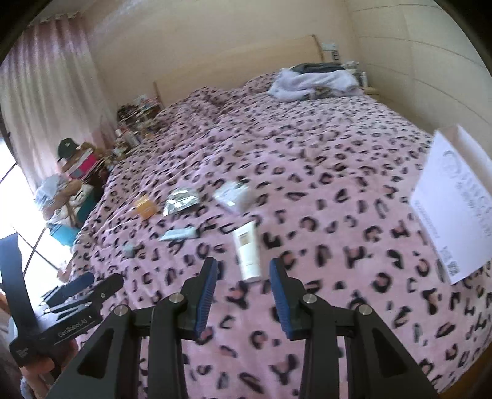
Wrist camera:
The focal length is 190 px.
**Question:** In a horizontally flipped print of this photo, which half, right or left, should you tell a friend to check for the part of the orange box at column 146, row 207?
**Answer:** Right.

**Question:** If the orange box at column 146, row 207 were pushed sideways toward the image's middle, would it go left or right?
**Answer:** Right.

